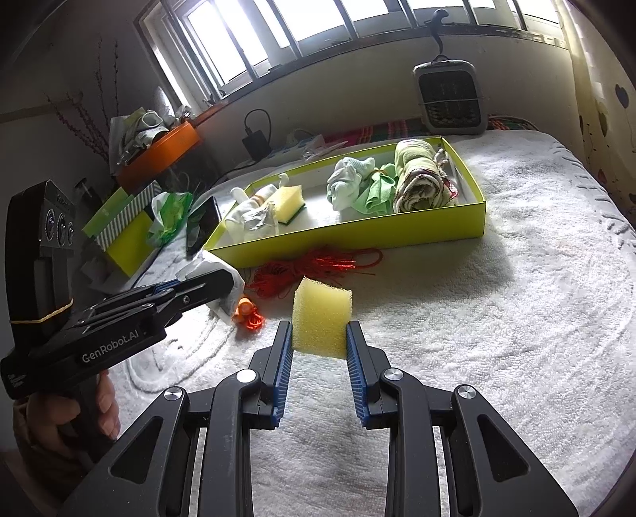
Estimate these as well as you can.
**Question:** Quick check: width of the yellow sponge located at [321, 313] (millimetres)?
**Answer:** 28 mm

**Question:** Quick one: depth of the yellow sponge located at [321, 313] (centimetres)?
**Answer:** 11.5 cm

